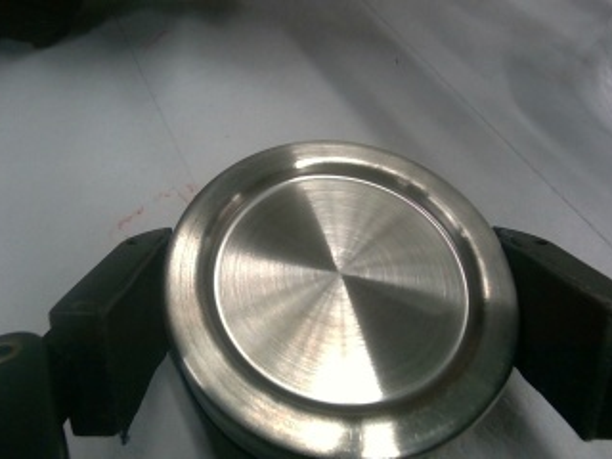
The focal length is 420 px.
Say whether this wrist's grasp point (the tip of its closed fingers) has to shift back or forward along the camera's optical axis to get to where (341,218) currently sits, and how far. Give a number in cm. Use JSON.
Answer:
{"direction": "back", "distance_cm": 2.9}

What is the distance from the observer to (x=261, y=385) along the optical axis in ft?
0.218

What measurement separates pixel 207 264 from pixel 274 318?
16mm

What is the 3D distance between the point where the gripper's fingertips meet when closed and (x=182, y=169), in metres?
0.051

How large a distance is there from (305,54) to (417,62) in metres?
0.041

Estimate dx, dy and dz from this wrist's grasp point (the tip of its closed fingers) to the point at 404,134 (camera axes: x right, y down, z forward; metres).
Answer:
(0.026, -0.036, 0.020)

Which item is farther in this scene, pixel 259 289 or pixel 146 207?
pixel 146 207

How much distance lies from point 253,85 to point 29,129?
7.6cm

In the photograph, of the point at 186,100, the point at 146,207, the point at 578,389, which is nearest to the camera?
the point at 578,389

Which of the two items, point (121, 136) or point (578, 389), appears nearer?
point (578, 389)

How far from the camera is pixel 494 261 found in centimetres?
7.9

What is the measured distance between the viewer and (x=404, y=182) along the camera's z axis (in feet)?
0.287

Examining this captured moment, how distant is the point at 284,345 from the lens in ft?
0.233

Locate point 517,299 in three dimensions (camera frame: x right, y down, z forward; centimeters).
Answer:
(3.9, 1.3, 7.8)

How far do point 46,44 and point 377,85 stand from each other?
125 millimetres

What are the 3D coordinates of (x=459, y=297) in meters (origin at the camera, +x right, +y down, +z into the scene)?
(0.028, 0.012, 0.076)

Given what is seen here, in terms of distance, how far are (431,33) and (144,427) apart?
0.159 meters

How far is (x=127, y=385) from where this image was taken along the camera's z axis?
0.066 metres

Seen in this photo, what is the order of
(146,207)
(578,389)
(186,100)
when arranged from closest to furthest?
1. (578,389)
2. (146,207)
3. (186,100)

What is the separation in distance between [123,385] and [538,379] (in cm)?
7.2

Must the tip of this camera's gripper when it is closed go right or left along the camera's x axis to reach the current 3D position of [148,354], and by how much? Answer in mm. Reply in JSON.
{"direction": "left", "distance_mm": 34}

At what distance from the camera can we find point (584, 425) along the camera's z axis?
0.217 ft

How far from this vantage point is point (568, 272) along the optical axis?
7.2cm

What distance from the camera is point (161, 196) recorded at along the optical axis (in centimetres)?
12.1

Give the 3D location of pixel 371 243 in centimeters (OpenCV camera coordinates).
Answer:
(1.3, 0.3, 8.1)

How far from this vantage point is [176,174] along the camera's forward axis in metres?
0.125

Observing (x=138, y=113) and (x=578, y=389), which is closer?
(x=578, y=389)
